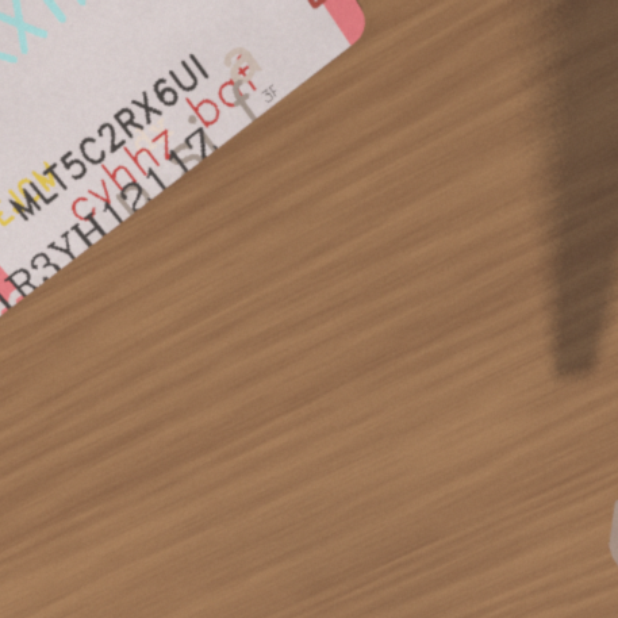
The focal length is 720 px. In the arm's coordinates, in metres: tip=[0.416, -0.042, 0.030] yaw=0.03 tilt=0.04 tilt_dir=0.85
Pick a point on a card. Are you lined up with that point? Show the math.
Card: at (45, 130)
Going straight down, the gripper lands at: (284, 467)
Error right in the picture ≈ -0.035 m
Error up in the picture ≈ 0.058 m
Picture right, in the arm's axes = (cos(yaw), sin(yaw)) = (cos(0.03), sin(0.03)) = (1.000, 0.030)
Picture up, in the arm's axes = (-sin(yaw), cos(yaw)) = (-0.030, 1.000)
Move = error right × picture right + error up × picture up = -0.035 × (1.000, 0.030) + 0.058 × (-0.030, 1.000) = (-0.037, 0.057) m
Goal = tip + move = (0.416, -0.042) + (-0.037, 0.057) = (0.379, 0.015) m
Distance to move = √((-0.037)² + 0.057²) = 0.068 m
Lined up (within 0.02 m)? 0.068 ≥ 0.02, so no
